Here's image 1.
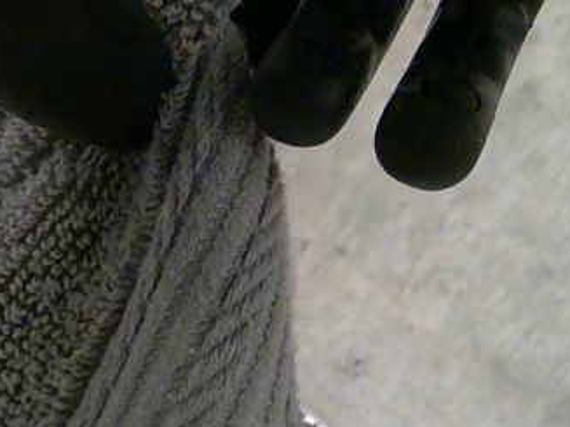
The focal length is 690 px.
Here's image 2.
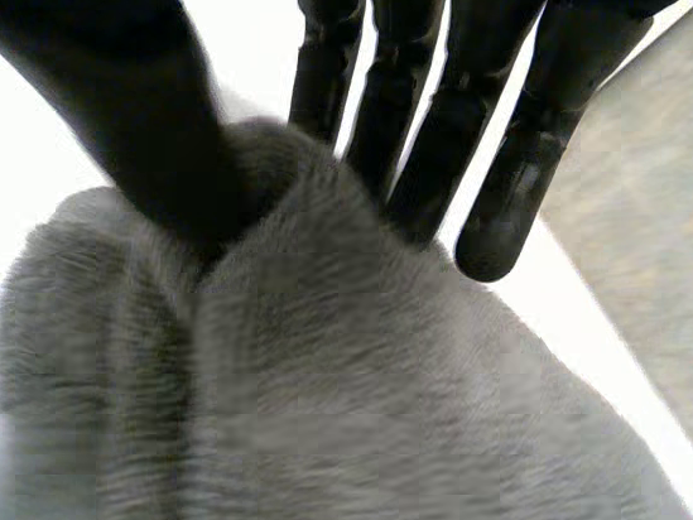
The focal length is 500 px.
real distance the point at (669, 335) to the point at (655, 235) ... 13 cm
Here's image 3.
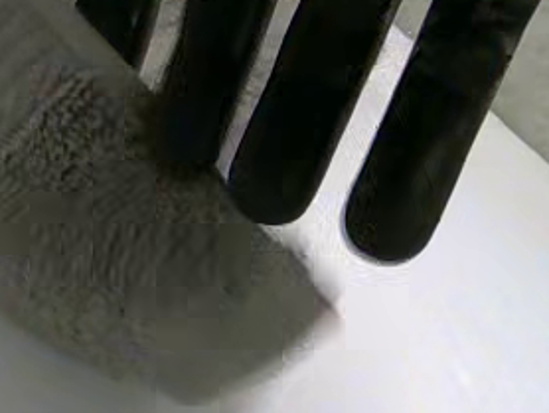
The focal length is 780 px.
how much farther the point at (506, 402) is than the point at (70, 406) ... 12 cm
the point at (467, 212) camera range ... 41 cm
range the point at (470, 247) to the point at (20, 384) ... 26 cm
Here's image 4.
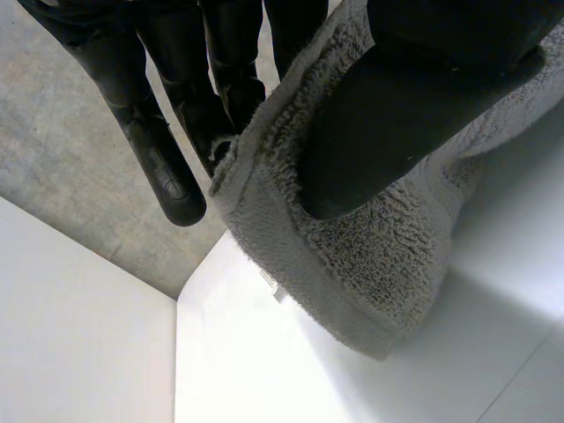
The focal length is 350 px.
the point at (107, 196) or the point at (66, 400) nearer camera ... The point at (66, 400)
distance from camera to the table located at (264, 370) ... 29 cm
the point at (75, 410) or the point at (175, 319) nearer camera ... The point at (75, 410)
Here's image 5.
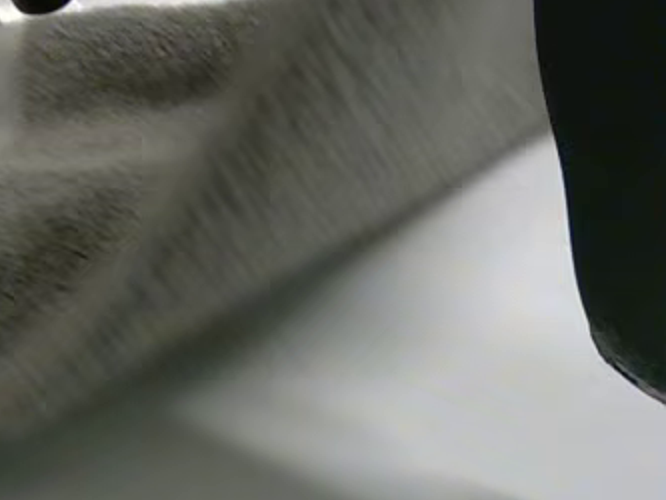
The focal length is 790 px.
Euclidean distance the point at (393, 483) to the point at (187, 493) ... 5 cm
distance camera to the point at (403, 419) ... 21 cm
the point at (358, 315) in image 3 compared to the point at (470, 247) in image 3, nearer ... The point at (358, 315) in image 3
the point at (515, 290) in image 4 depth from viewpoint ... 17 cm
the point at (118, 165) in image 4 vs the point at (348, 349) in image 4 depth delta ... 35 cm
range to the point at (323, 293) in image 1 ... 75 cm
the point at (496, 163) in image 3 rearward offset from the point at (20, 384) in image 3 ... 37 cm
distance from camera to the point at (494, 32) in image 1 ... 12 cm
